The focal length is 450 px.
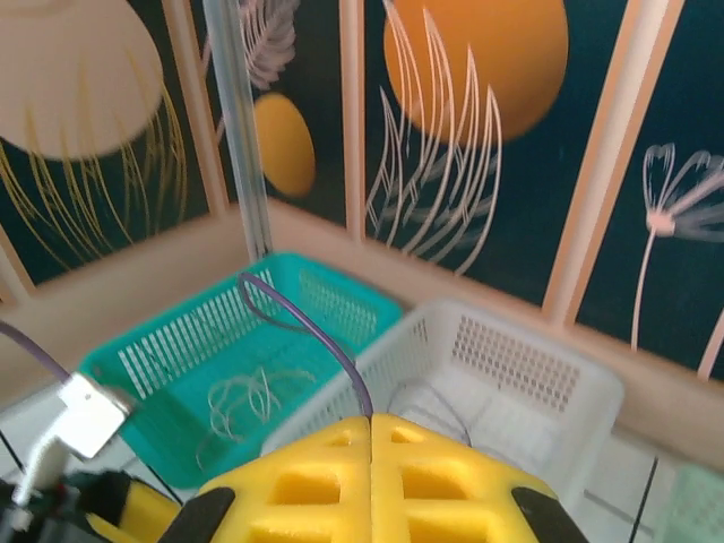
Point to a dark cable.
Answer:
[303,321]

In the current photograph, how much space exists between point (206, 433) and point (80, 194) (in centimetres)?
40.7

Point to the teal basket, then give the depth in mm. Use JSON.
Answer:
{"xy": [158, 351], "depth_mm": 616}

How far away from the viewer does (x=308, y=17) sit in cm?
63.2

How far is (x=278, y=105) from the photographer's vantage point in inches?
29.76

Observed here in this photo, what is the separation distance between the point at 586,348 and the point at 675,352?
3.91 inches

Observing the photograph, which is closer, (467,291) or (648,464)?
(648,464)

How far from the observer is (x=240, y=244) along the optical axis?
0.94 metres

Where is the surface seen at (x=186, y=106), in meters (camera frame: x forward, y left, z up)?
(0.742, 0.294, 0.283)

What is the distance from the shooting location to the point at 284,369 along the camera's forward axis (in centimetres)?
66.5

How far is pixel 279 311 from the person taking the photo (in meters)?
0.77

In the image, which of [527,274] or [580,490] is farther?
[527,274]

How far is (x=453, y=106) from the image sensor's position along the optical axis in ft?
1.81

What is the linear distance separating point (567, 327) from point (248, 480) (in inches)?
23.44

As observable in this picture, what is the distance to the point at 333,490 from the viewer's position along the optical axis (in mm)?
71

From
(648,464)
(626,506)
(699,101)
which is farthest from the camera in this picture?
(648,464)

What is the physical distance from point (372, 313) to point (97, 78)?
20.33 inches

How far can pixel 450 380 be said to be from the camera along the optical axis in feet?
2.10

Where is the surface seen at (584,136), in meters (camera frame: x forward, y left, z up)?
(0.470, -0.236, 0.148)
